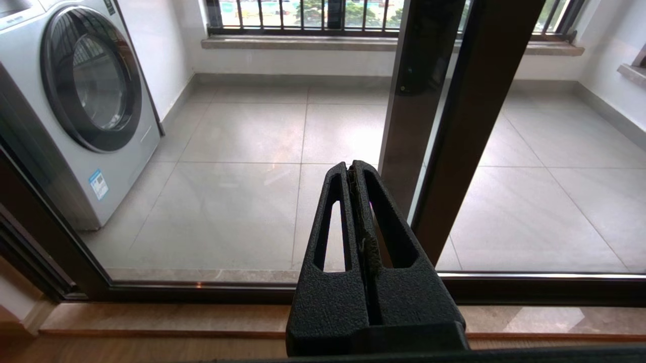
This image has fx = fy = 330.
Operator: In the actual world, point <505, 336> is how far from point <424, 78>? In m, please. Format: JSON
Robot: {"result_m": 0.901}
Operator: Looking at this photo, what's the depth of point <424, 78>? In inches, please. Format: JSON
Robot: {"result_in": 20.8}
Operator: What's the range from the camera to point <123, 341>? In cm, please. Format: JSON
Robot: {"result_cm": 94.8}
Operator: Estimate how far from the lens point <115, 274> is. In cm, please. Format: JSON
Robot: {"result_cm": 109.4}
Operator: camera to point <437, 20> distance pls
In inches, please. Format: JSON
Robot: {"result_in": 18.5}
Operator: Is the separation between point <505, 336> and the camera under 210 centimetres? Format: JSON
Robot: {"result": true}
